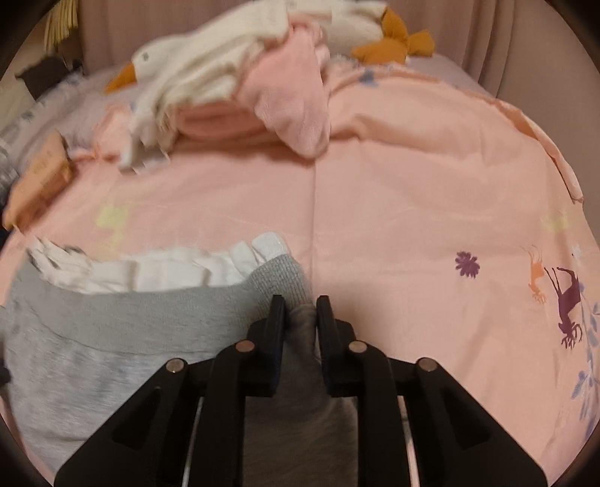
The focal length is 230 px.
Does the camera see the point at [335, 197] from a shorter distance than the point at [324, 347]? (Y/N)
=> N
How far does the point at [116, 208] lie from the point of view of this shot? Round it.
=> ~0.20 metres
Could you estimate how far the point at [285, 278] is from the camera? Round it.
=> ~0.13 metres
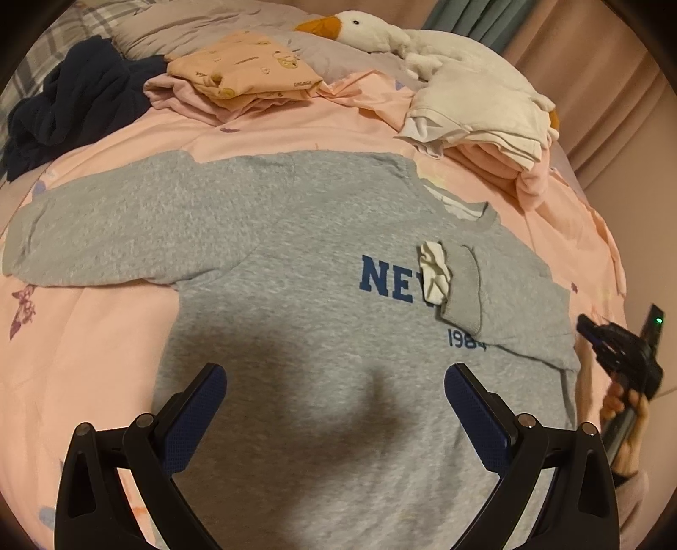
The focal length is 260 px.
Does the camera see the point at [462, 303] from a shorter distance than the point at [346, 443]? (Y/N)
=> N
How far does the point at [538, 259] lie from the point of view of this shot? Round it.
=> ~0.32 metres
Could you estimate how far the point at [421, 268] is from the camera? Round it.
=> ~0.23 metres
